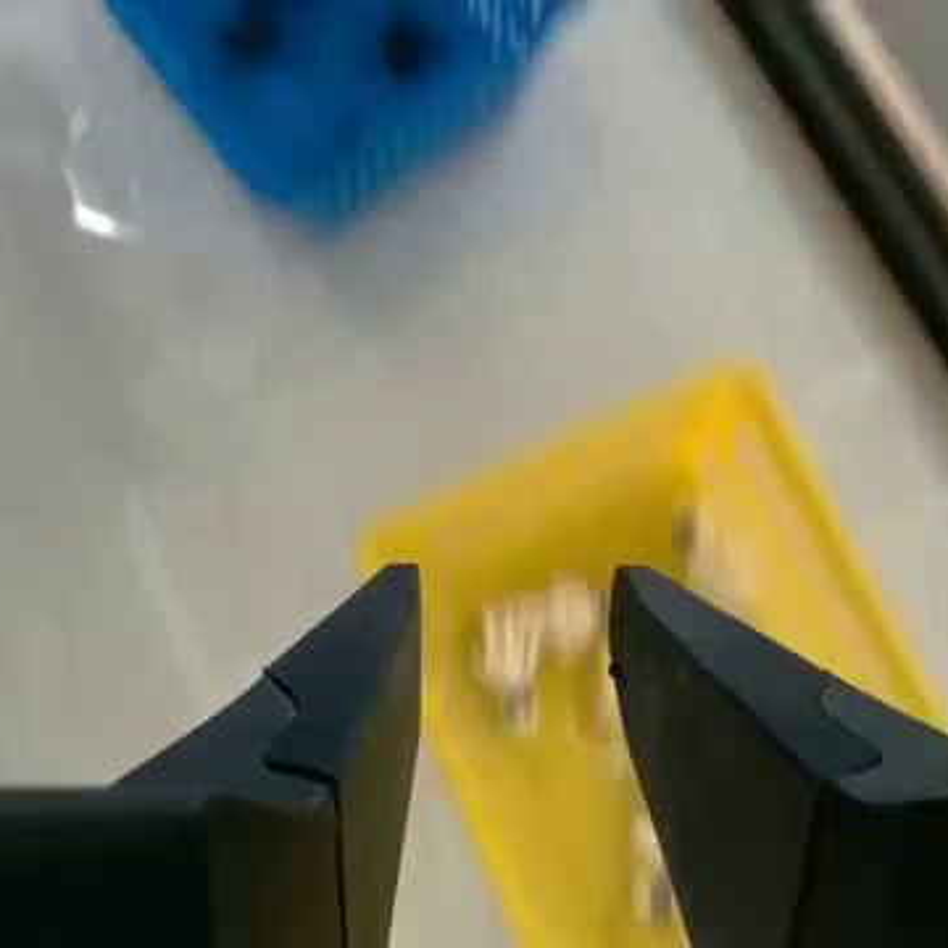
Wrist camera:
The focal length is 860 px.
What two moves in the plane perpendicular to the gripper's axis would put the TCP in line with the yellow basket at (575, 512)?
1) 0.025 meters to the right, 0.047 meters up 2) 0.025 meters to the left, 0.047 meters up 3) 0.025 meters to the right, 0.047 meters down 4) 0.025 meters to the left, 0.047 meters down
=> 3) 0.025 meters to the right, 0.047 meters down
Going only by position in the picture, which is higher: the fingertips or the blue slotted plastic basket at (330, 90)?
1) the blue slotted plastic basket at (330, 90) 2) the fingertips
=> 1) the blue slotted plastic basket at (330, 90)
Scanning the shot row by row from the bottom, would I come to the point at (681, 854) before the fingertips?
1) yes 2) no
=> 1) yes
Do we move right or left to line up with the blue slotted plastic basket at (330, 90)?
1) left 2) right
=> 1) left
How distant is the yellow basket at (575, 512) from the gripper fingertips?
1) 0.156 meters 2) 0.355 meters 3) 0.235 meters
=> 1) 0.156 meters
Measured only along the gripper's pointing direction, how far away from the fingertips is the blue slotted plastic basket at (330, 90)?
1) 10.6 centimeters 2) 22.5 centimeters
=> 2) 22.5 centimeters
